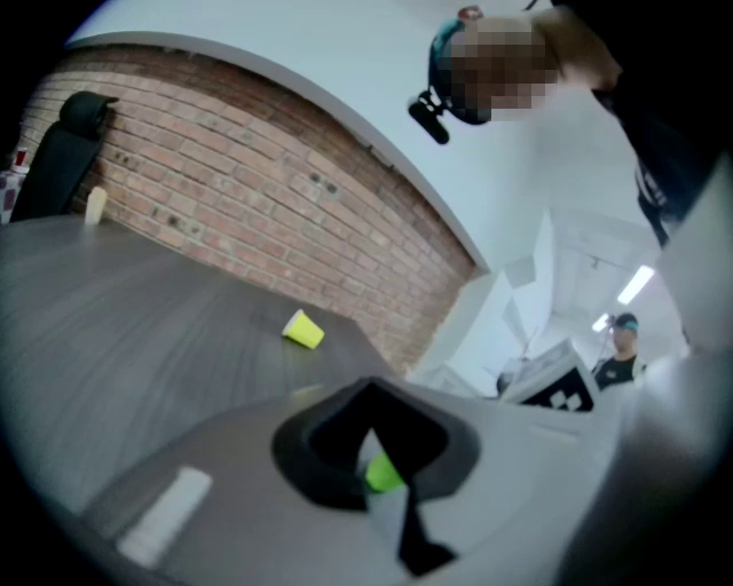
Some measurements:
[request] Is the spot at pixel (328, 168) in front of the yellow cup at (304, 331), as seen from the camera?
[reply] no
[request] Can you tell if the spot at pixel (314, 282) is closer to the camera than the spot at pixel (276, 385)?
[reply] no
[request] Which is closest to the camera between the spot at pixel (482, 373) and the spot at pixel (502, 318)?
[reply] The nearer one is the spot at pixel (482, 373).
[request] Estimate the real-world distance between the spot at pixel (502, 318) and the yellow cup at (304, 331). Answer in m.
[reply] The distance is about 2.220m.
